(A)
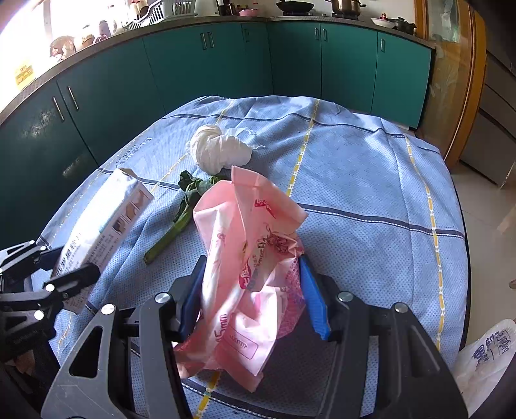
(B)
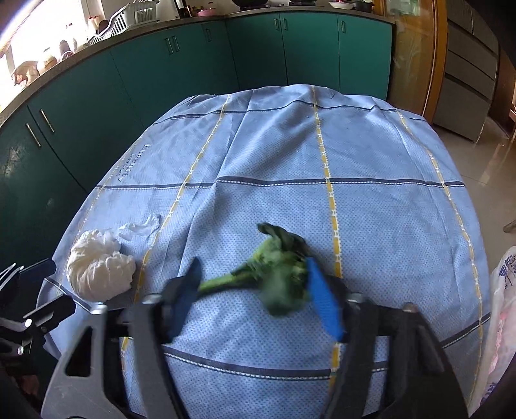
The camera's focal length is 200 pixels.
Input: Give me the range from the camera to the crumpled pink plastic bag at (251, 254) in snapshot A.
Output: 0.103 m
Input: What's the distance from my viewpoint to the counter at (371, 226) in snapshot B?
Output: 0.146 m
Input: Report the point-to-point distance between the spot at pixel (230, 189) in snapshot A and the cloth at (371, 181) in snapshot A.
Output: 0.156 m
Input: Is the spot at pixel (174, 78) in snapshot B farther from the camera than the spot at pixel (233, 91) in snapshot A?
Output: No
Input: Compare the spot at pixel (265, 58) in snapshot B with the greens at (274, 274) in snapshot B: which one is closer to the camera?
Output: The greens at (274, 274) in snapshot B
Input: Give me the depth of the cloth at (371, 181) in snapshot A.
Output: 0.185 m
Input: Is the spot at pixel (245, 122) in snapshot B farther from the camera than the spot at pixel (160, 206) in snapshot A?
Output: Yes
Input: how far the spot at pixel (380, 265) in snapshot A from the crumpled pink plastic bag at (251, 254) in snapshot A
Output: 0.103 m
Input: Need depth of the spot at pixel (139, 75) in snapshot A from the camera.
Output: 0.535 m
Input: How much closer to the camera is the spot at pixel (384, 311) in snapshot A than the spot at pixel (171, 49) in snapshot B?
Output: 0.615 m
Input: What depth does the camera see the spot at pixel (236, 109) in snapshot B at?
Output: 0.304 m
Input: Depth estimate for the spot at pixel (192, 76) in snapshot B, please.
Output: 0.911 m
